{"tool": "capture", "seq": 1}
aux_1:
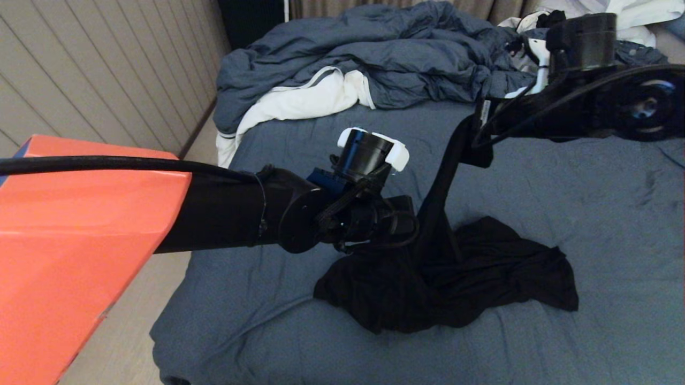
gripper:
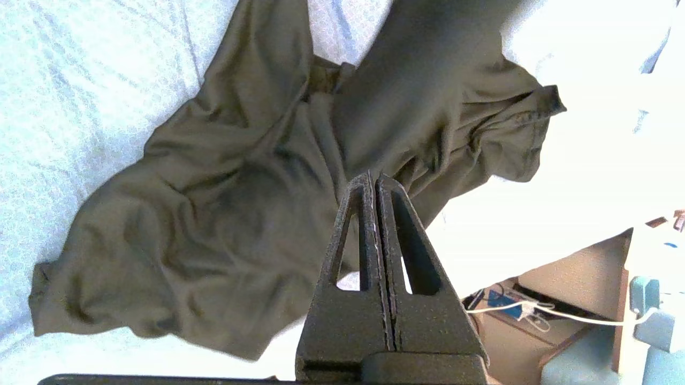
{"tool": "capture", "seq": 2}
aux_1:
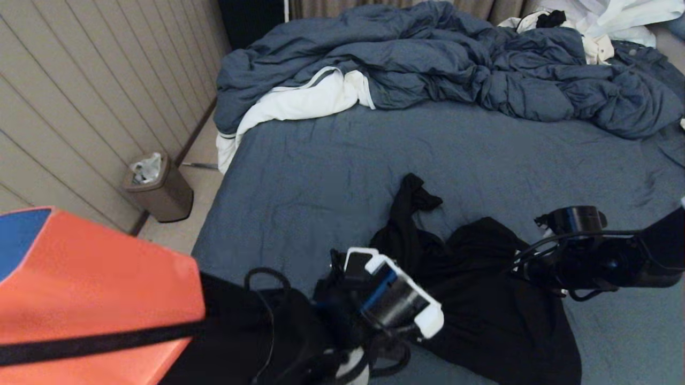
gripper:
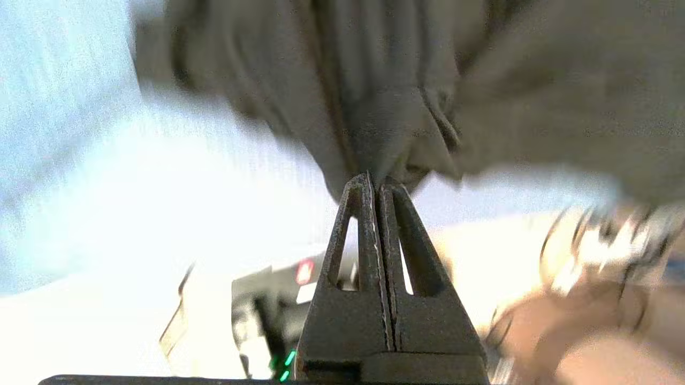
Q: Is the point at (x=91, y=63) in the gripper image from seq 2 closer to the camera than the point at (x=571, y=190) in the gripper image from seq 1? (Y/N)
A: Y
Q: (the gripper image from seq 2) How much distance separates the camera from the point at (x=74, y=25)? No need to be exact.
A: 19 centimetres
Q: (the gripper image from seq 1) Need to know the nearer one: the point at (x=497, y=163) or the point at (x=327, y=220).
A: the point at (x=327, y=220)
